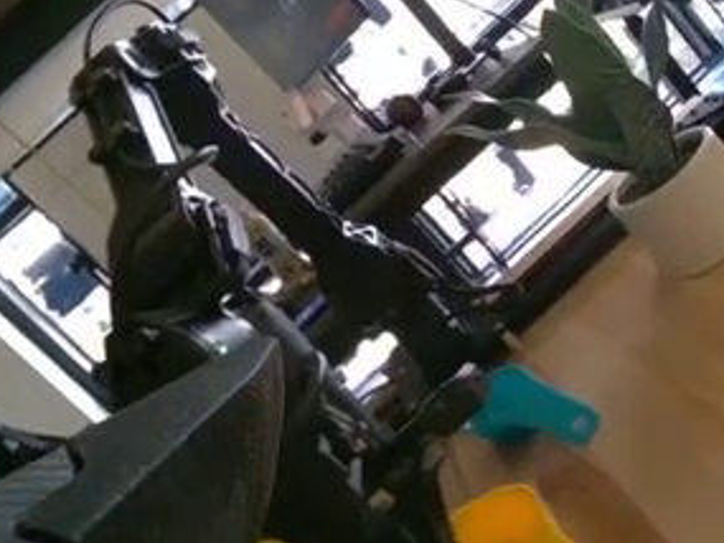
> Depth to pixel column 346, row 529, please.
45.0 centimeters
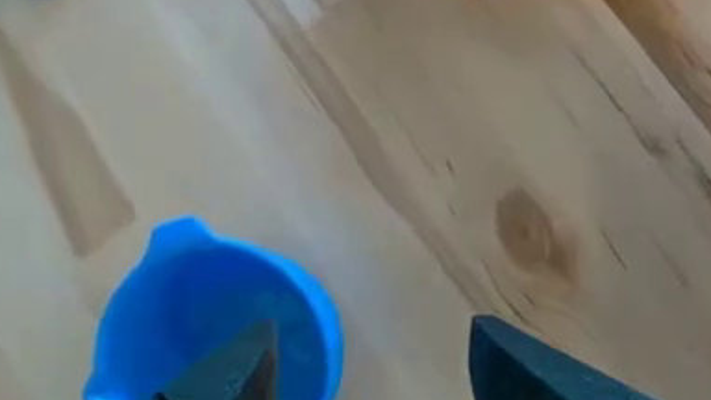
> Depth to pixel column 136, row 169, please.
23.6 centimeters
